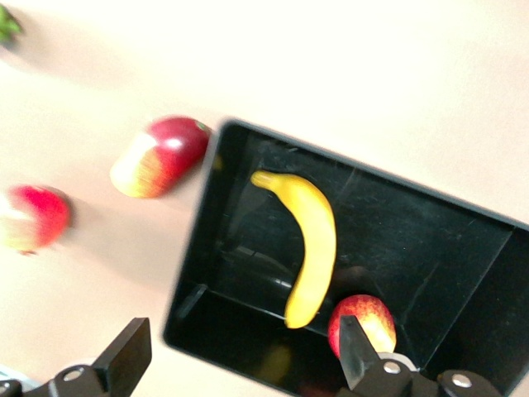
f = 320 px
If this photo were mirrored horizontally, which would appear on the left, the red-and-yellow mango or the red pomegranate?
The red-and-yellow mango.
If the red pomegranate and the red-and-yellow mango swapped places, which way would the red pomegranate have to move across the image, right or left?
Right.
